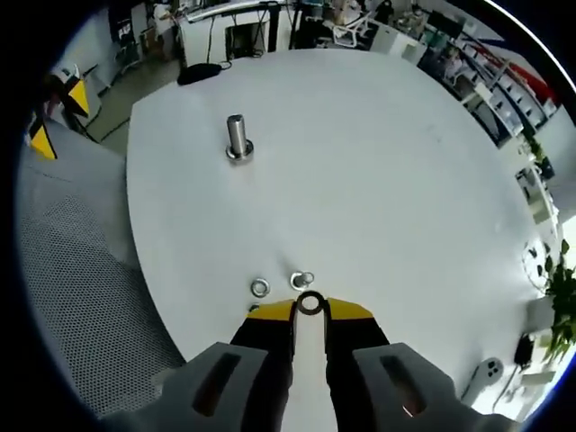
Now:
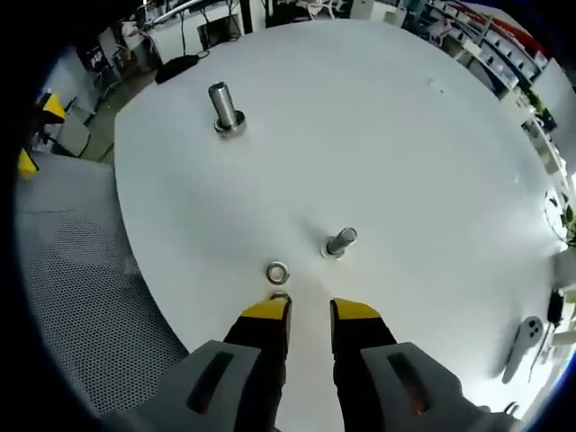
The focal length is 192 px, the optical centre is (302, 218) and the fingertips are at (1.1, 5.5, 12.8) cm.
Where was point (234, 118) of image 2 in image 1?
[244, 147]
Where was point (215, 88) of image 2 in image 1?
[233, 119]
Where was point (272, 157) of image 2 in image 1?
[271, 190]
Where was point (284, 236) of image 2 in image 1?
[269, 260]
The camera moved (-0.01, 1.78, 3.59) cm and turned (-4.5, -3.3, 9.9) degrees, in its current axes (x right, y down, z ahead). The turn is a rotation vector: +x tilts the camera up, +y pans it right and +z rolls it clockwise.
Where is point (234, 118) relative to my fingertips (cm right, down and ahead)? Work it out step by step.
Match in image 1: (244, 147)
Lens distortion: too large to triangulate
Depth ≈ 17.8 cm
Right of the camera ≈ -7.4 cm
Down from the camera ≈ -10.9 cm
Offset = (right, down, depth) − fingertips = (-7.4, -10.9, 17.8) − (1.1, 5.5, 12.8) = (-8.5, -16.4, 5.0) cm
Between the fingers? no
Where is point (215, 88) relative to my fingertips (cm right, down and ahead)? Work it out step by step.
Match in image 1: (233, 119)
Lens distortion: too large to triangulate
Depth ≈ 13.6 cm
Right of the camera ≈ -8.3 cm
Down from the camera ≈ -12.2 cm
Offset = (right, down, depth) − fingertips = (-8.3, -12.2, 13.6) − (1.1, 5.5, 12.8) = (-9.4, -17.7, 0.8) cm
Between the fingers? no
